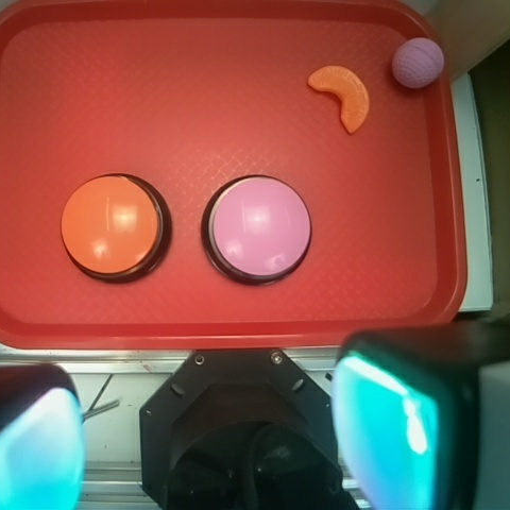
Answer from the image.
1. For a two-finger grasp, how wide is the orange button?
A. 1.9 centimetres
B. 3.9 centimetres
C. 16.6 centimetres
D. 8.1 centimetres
D
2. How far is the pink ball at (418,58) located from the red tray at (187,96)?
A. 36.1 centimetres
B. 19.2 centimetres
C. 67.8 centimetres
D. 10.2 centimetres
B
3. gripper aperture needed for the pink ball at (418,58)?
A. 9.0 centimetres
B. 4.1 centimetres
B
